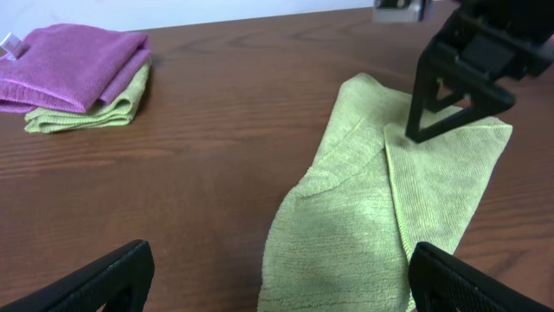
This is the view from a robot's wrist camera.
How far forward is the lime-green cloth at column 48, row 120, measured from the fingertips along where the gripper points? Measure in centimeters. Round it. 23 cm ahead.
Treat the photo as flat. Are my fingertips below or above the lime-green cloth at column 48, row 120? The fingertips appear below the lime-green cloth at column 48, row 120 in the photo.
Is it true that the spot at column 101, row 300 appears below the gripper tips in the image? Yes.
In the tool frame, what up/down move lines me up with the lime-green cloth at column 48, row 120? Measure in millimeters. Move the gripper 30 mm down.
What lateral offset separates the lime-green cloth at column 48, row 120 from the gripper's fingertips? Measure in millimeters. For the lime-green cloth at column 48, row 120: 261 mm left.
